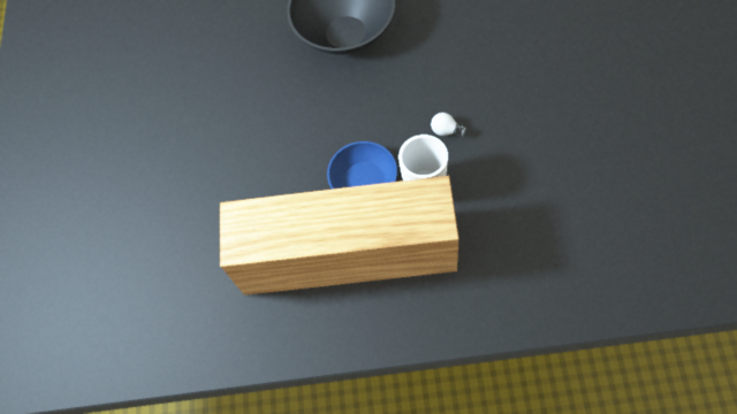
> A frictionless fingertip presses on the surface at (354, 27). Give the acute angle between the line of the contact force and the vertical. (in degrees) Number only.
0
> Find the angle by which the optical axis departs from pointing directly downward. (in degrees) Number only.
25
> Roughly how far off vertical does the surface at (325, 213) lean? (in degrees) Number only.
90
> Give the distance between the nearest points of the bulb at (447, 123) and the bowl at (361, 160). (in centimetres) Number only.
6
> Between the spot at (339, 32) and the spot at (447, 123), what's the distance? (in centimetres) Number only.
21
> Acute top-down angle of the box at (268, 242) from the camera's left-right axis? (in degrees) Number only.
5
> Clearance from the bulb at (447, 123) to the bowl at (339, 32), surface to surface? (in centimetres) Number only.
12
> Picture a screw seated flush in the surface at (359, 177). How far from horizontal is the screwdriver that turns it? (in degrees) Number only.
90
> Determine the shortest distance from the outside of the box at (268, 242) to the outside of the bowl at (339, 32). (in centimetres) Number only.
21
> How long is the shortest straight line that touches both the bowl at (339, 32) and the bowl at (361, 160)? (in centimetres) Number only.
12
